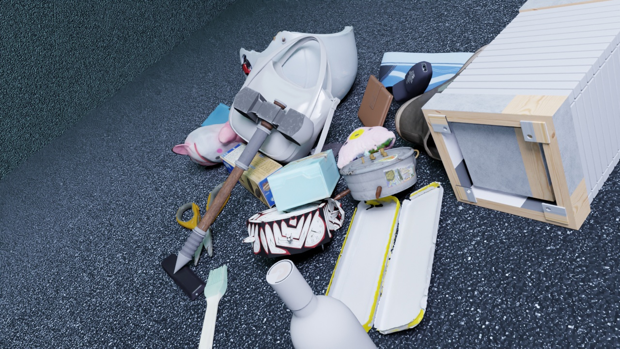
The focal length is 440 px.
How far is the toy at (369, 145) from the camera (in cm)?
72.7
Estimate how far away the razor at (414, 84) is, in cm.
69.4
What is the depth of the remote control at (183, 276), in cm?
71.2
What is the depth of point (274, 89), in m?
0.75
